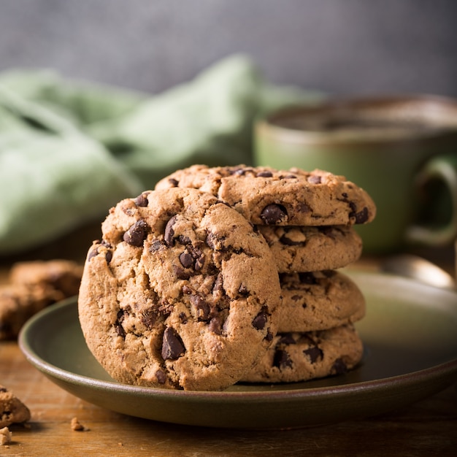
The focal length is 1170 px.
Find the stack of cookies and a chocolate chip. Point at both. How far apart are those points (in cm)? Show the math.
Stack of cookies: at (228, 279), depth ≈ 39.7 cm
Chocolate chip: at (171, 344), depth ≈ 39.8 cm
Gap across the image ≈ 2.9 cm
Depth gap = 39.8 − 39.7 = 0.1 cm
Distance = √(gap across the image² + depth gap²) = √(2.9² + 0.1²) = 2.9 cm
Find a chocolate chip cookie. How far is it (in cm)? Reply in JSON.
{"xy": [280, 193], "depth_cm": 40.7}
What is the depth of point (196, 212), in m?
0.407
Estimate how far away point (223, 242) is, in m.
0.399
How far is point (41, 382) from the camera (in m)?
0.467
